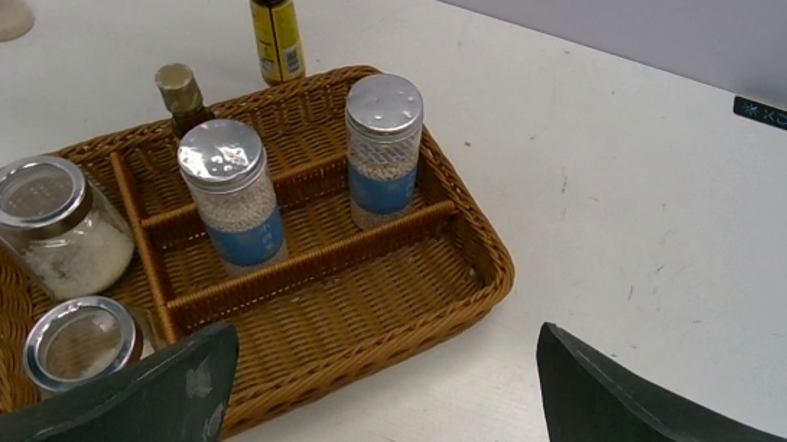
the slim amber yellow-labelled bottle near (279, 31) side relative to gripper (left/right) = left
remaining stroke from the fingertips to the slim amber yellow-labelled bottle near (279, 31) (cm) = 40.9
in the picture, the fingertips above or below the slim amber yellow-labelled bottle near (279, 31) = below
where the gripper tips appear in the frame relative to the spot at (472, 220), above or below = below
